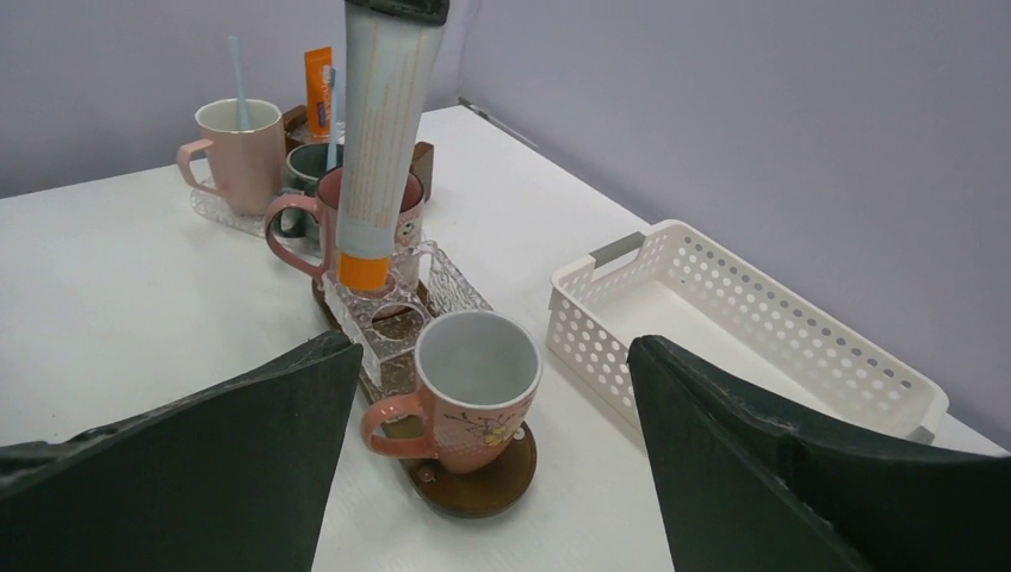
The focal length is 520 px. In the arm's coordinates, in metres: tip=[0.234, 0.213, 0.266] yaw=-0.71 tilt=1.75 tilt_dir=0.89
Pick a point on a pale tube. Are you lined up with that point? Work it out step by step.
Pale tube: pixel (383, 143)
Where the gripper would land, going straight down: below the picture
Offset right in the picture ≈ -0.054 m
Offset up in the picture ≈ 0.125 m
Picture right, in the arm's axes = (cos(yaw), sin(yaw)) = (cos(-0.71), sin(-0.71)) = (0.758, -0.652)
Picture up, in the arm's axes = (-sin(yaw), cos(yaw)) = (0.652, 0.758)
Move = offset right × picture right + offset up × picture up = -0.054 × (0.758, -0.652) + 0.125 × (0.652, 0.758) = (0.041, 0.130) m
New position = tip + move = (0.234, 0.213) + (0.041, 0.130) = (0.275, 0.343) m
Distance to move = √(0.041² + 0.130²) = 0.136 m
Lined up (within 0.02 m)? 0.136 ≥ 0.02, so no
